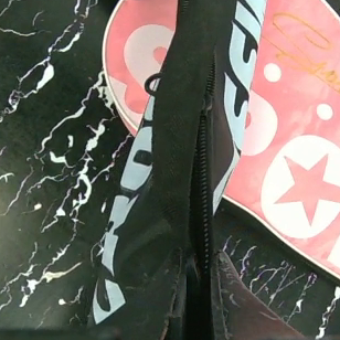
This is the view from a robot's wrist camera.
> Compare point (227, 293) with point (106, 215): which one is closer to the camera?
point (227, 293)
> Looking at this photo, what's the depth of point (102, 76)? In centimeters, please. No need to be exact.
43
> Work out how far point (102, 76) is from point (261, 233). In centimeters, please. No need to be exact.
22
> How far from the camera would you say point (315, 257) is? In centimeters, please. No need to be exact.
42
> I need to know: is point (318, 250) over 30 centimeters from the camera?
yes
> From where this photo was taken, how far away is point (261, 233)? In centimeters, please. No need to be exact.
43
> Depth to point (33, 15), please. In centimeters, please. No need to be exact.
43
